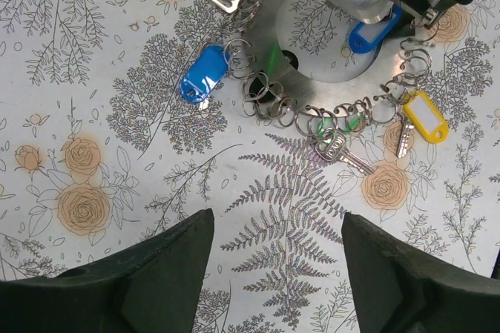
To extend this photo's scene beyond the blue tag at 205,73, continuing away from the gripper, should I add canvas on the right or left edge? left
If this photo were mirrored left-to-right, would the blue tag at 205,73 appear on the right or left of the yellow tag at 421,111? right
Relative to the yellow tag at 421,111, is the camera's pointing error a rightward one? no
